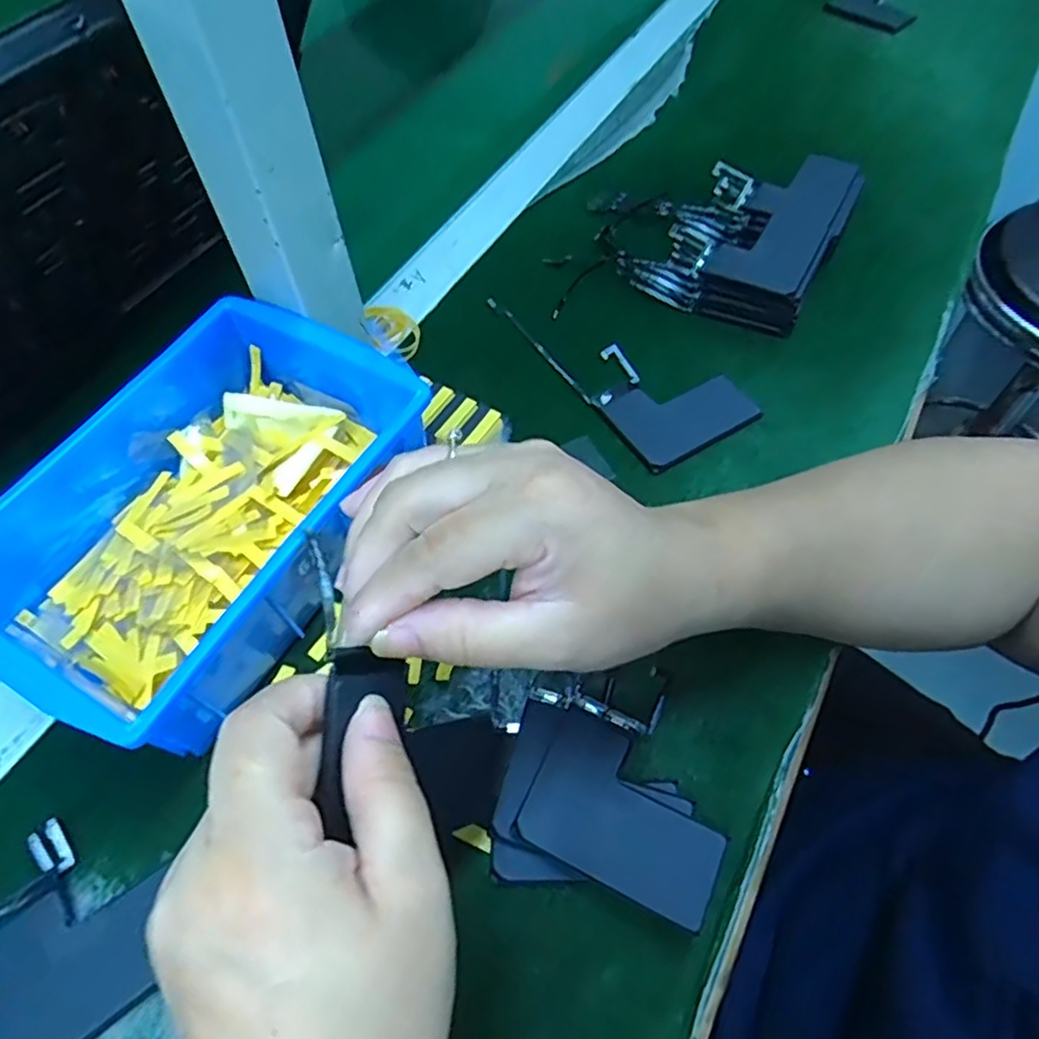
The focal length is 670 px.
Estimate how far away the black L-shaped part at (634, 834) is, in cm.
26.8
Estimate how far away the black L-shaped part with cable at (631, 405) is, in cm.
41.1
